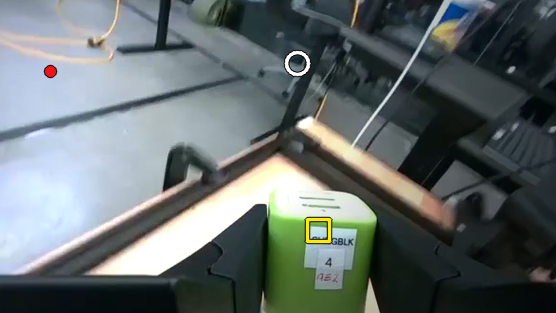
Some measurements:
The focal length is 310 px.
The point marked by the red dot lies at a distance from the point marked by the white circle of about 2.13 meters.
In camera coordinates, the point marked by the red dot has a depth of 1.93 meters.
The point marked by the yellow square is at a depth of 0.08 meters.
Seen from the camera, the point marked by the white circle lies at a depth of 3.24 meters.
